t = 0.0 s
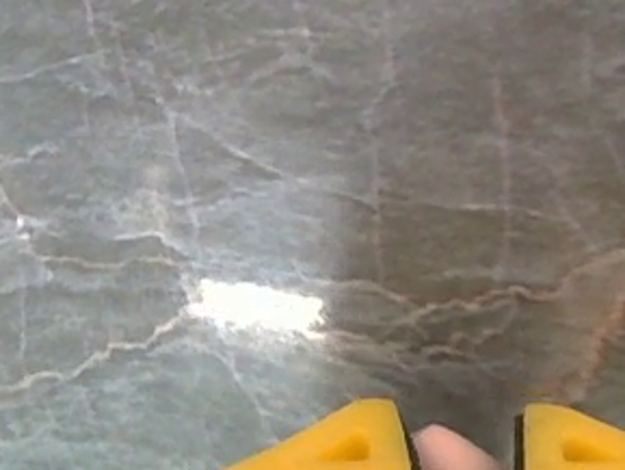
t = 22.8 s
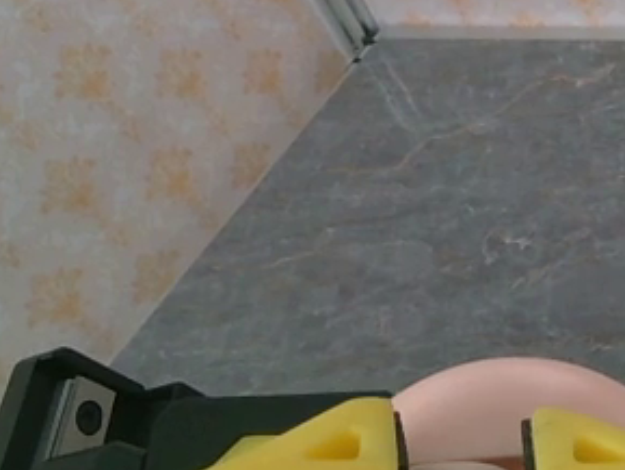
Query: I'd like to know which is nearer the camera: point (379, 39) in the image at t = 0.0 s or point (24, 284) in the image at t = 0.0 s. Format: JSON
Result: {"answer": "point (379, 39) in the image at t = 0.0 s"}
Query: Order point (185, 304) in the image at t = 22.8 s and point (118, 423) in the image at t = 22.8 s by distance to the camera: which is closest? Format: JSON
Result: {"answer": "point (118, 423) in the image at t = 22.8 s"}
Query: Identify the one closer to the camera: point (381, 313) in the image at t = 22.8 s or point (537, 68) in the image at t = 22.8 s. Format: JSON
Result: {"answer": "point (381, 313) in the image at t = 22.8 s"}
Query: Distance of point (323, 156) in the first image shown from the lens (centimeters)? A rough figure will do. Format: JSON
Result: {"answer_cm": 9}
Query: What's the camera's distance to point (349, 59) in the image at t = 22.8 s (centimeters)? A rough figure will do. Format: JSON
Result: {"answer_cm": 94}
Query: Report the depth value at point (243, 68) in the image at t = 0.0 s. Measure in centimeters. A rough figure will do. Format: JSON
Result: {"answer_cm": 9}
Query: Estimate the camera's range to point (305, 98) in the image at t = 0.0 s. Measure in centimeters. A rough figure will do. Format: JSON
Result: {"answer_cm": 9}
